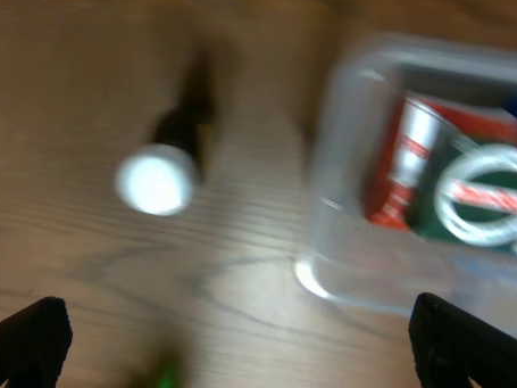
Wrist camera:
Which side border of the image, left or right, has less space between it and the container seen at (368, 264)? -> Right.
If you push the container seen at (368, 264) toward the centre of the photo, on which side of it are you, left or right? -> Right.
